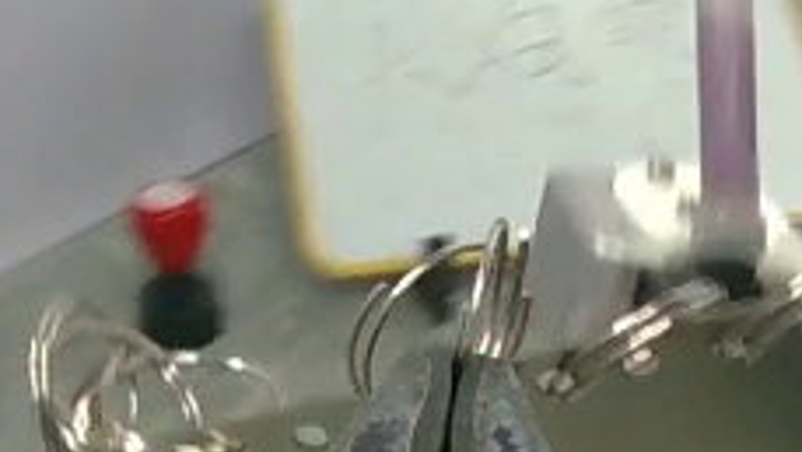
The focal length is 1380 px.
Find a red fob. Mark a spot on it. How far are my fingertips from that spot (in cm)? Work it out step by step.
Where the fingertips would meet: pixel (530, 399), depth ≈ 14.9 cm
Red fob: pixel (166, 215), depth ≈ 61.6 cm
Ahead = object depth - fingertip depth = 61.6 - 14.9 = 46.7 cm
Right of the fingertips ≈ -15.9 cm
Down from the fingertips ≈ -2.4 cm
Distance = √(ahead² + right² + down²) = √(46.7² + (-15.9)² + (-2.4)²) = 49.4 cm
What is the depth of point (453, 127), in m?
0.711
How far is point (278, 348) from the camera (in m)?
0.652
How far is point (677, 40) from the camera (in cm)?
76.0
